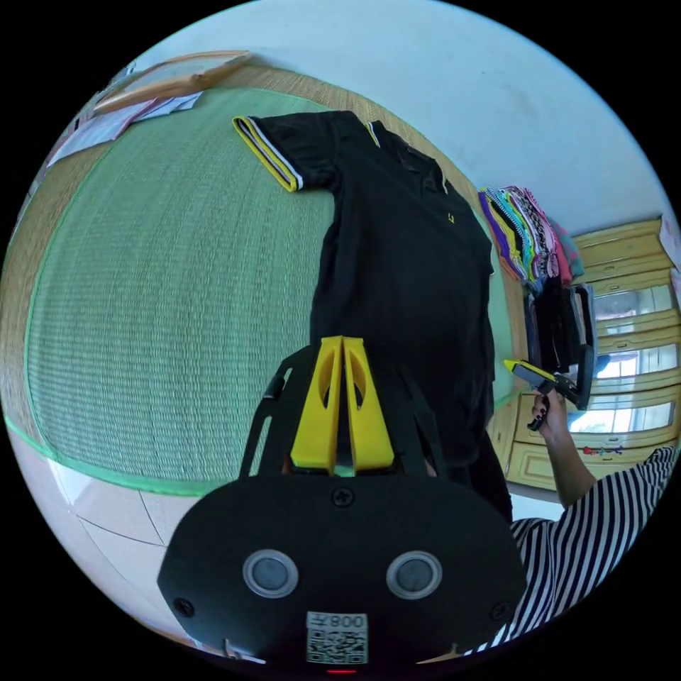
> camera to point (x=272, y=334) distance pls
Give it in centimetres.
The depth is 19.3 cm.
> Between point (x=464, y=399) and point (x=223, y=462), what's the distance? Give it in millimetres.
410 mm
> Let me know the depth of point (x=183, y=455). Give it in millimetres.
Approximately 131 mm.
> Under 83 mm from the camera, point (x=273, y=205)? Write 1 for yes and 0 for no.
0
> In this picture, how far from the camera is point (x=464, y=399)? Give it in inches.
13.8 in, roughly.
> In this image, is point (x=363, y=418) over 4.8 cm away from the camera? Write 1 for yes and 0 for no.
1
